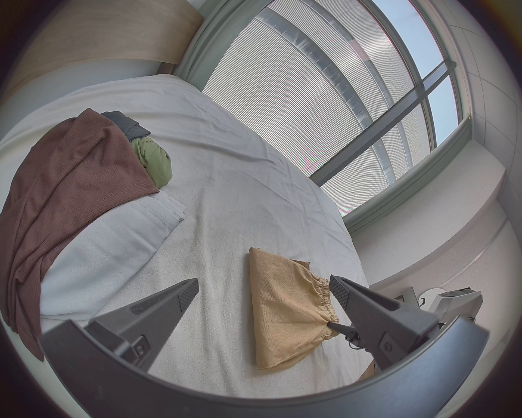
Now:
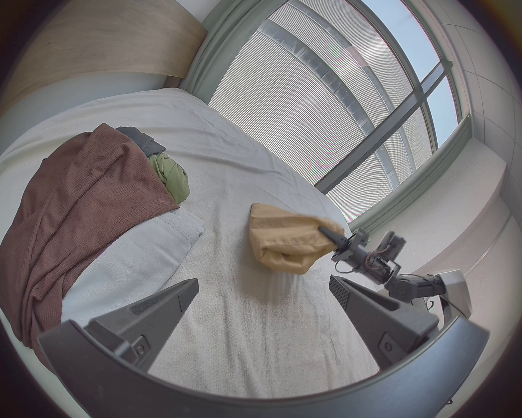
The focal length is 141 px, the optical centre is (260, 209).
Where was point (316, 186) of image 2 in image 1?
[310, 178]
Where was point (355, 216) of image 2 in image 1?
[349, 210]
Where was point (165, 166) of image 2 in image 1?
[147, 149]
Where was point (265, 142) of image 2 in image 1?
[260, 131]
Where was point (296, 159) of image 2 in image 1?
[291, 149]
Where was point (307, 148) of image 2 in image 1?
[303, 138]
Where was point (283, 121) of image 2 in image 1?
[279, 110]
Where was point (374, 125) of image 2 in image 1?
[373, 119]
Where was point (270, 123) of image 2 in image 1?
[266, 111]
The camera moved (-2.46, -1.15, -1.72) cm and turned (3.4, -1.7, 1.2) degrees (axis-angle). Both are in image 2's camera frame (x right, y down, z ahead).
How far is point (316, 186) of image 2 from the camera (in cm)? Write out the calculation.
Same point in image 1: (310, 178)
Lens distortion: small
With the camera's turn undone = (310, 178) rotated by (-3.4, 1.7, -1.2) degrees = (314, 185)
Parallax in x = 314 - 316 = -2 px, too small to triangulate
Depth by eye ≈ 146.9 cm
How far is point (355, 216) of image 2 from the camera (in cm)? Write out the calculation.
Same point in image 1: (349, 210)
Lens distortion: too large to triangulate
Depth by eye ≈ 162.2 cm
